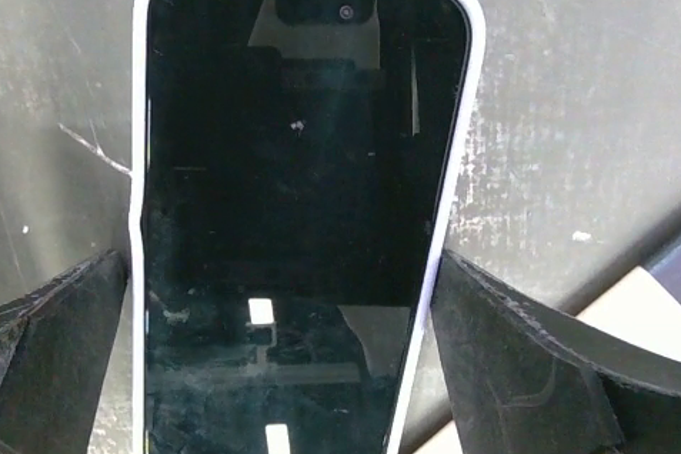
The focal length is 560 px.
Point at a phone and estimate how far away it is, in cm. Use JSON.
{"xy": [297, 222], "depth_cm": 13.5}
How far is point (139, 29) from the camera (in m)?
0.119
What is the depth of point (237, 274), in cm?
14.1
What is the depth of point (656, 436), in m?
0.057
